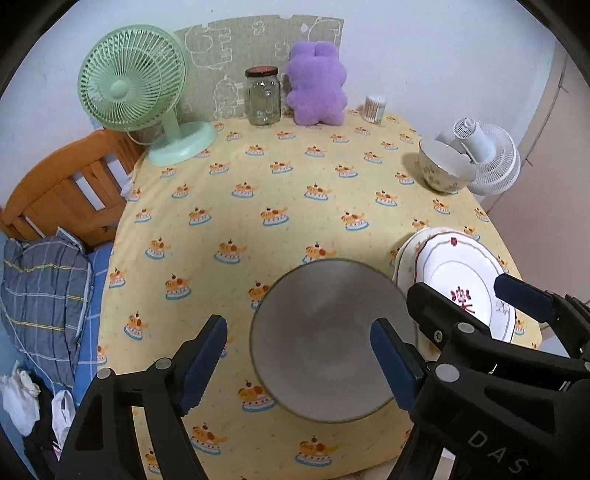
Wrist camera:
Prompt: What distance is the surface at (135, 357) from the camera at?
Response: 206 millimetres

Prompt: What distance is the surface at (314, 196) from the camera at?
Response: 341 millimetres

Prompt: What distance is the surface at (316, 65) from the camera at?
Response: 360 millimetres

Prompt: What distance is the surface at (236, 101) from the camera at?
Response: 463 millimetres

